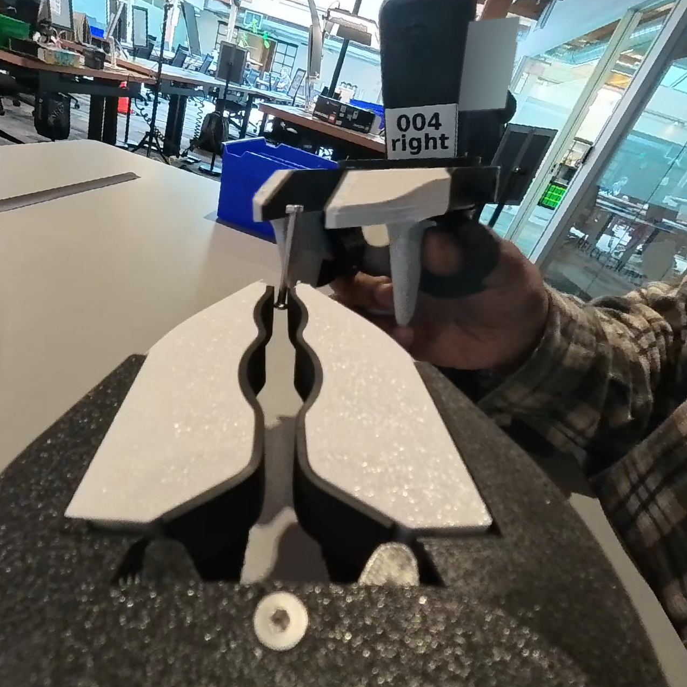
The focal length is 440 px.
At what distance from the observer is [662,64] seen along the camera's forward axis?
3502 millimetres

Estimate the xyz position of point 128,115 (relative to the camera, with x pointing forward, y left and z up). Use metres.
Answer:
(4.006, 2.194, 2.317)

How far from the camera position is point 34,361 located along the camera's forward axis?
0.820 ft

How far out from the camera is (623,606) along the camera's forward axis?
0.207 feet

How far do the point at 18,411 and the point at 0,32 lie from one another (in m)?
2.51

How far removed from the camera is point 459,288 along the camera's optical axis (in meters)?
0.20

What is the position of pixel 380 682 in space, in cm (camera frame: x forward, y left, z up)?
(4.8, -0.3, -3.5)

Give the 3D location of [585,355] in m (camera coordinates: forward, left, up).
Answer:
(0.333, -0.164, -0.006)

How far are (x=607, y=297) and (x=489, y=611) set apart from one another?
42.1cm

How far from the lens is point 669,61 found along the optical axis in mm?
3492

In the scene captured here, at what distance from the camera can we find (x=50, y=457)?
0.07 m

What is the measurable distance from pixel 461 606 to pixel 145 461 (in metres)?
0.05

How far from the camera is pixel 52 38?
7.784 feet

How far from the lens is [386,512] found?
6.8 cm

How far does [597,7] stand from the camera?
15.849 ft
